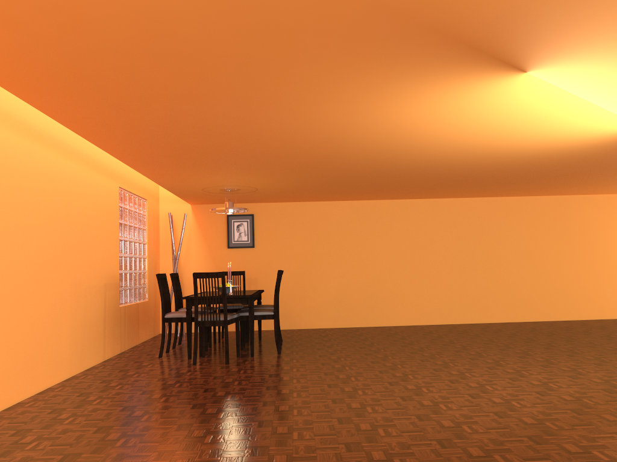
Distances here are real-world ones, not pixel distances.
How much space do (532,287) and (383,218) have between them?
7.34 feet

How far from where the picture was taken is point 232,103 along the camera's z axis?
9.49 ft

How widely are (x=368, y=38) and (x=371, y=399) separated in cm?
212

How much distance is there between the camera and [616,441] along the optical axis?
237cm

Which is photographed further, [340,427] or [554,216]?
[554,216]

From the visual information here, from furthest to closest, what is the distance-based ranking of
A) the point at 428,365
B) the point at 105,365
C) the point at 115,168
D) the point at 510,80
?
the point at 115,168 → the point at 105,365 → the point at 428,365 → the point at 510,80

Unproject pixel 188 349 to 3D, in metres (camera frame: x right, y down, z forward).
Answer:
(-1.11, 1.10, 4.95)

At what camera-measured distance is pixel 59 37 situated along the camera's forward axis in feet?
6.68

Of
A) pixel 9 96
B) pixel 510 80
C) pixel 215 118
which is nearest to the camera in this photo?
pixel 510 80

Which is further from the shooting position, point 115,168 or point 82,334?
point 115,168

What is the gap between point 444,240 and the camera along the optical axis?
287 inches

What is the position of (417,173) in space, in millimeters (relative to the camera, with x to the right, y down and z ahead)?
(1081, -569, 5283)

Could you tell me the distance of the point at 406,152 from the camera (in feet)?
14.1

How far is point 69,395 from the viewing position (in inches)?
141

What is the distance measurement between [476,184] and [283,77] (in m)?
4.18

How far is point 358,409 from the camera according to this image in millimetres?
3037

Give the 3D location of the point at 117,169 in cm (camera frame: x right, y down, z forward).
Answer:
(-197, -64, 553)

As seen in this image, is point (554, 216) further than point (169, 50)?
Yes

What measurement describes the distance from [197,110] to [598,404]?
9.15 ft

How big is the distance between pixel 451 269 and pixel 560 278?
4.94 feet

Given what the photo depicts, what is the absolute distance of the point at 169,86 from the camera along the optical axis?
2.60 meters

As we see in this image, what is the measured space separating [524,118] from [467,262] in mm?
4144

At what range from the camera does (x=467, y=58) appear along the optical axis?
7.75 ft
